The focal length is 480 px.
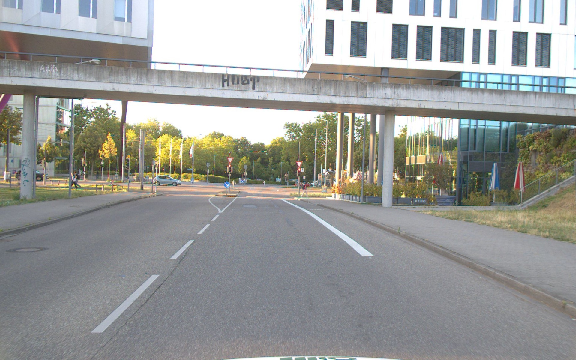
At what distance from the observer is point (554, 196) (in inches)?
955

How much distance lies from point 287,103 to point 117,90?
30.9ft

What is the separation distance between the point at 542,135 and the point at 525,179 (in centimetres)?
551

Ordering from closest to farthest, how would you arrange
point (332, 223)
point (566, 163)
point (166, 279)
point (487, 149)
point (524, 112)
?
point (166, 279), point (332, 223), point (524, 112), point (566, 163), point (487, 149)

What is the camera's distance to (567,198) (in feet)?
76.1

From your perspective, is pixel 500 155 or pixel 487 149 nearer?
pixel 500 155

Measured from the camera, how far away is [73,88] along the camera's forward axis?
85.3ft

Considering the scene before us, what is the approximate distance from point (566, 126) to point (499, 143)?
30.5 feet

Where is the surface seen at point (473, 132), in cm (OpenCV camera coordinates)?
(1795, -418, 4803)

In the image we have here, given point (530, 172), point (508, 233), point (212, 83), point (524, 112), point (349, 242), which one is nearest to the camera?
point (349, 242)

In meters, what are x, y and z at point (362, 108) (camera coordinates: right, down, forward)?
(4.21, -3.93, 29.17)

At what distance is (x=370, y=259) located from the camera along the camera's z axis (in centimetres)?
921

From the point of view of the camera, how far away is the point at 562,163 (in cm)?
3406

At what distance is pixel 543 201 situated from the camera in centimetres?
2432

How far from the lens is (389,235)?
13198 mm

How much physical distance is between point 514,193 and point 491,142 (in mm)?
13789

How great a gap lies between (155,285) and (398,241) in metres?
6.75

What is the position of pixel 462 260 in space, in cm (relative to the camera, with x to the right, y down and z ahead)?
(320, 150, 914)

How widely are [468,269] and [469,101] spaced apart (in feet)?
69.4

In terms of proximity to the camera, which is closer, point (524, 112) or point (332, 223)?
point (332, 223)

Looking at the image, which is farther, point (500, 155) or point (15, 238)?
point (500, 155)

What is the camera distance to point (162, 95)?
2692cm

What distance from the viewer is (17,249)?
408 inches
